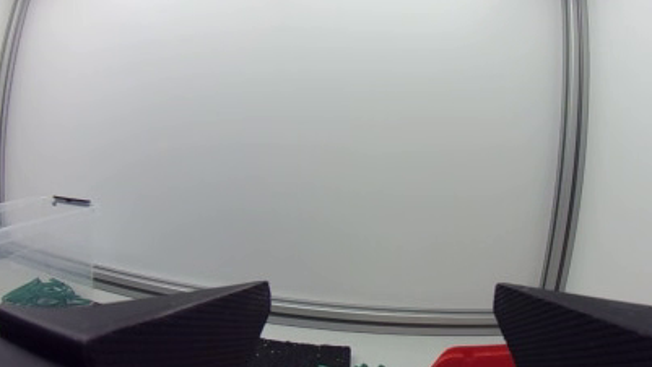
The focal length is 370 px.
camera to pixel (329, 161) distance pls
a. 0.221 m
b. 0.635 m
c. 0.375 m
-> b. 0.635 m
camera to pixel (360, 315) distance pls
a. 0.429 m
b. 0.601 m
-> b. 0.601 m
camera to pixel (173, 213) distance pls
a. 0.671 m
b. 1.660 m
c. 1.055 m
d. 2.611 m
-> a. 0.671 m
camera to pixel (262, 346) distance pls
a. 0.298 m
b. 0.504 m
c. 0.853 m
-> b. 0.504 m
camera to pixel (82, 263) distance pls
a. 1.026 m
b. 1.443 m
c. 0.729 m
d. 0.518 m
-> d. 0.518 m
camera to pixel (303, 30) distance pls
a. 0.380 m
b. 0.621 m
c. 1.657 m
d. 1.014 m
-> b. 0.621 m
